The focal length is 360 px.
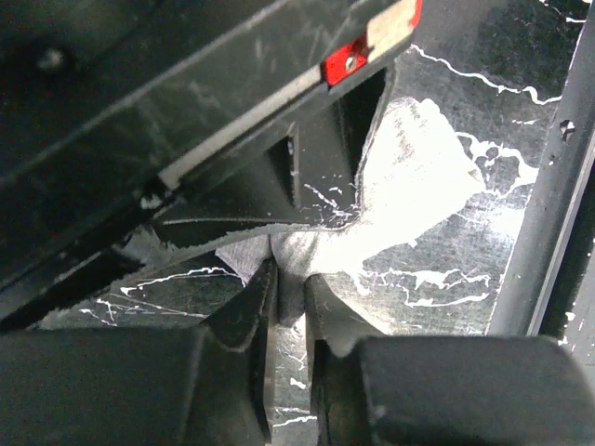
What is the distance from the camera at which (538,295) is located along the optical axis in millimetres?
204

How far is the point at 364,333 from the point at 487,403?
0.164ft

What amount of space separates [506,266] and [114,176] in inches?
7.36

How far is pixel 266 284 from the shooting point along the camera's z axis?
118 millimetres

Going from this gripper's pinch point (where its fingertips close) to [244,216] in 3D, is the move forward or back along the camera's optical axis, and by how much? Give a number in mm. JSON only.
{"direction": "back", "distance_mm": 51}

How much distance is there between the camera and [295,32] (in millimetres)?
44

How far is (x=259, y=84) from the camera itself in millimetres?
47

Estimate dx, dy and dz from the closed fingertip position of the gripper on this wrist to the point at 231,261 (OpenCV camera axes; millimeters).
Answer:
(-26, -5, 2)

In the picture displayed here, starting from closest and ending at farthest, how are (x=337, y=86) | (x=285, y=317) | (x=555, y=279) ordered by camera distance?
(x=337, y=86), (x=285, y=317), (x=555, y=279)

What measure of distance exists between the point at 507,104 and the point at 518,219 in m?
0.06

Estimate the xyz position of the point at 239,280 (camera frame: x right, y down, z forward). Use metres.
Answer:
(-0.026, 0.024, 0.161)

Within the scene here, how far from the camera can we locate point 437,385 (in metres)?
0.03

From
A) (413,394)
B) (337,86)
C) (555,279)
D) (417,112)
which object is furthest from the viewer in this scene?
(555,279)

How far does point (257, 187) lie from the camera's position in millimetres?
94

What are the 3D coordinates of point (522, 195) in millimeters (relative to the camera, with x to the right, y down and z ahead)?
(110, -15, 176)

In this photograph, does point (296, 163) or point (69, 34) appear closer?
point (69, 34)

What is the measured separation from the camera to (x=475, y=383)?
3.1cm

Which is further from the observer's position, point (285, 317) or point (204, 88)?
point (285, 317)

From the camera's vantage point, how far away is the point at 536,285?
20.4 centimetres

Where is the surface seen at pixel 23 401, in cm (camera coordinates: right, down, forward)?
(-2.3, 1.5, 3.0)

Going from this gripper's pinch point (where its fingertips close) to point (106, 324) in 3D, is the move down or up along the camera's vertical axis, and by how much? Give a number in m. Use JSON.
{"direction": "down", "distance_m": 0.023}

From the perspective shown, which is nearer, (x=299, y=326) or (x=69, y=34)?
(x=69, y=34)

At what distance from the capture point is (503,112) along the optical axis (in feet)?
0.55

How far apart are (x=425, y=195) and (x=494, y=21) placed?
98mm

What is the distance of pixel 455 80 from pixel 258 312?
137 mm

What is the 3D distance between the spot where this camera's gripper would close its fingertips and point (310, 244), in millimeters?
21

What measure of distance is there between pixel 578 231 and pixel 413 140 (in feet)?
0.44
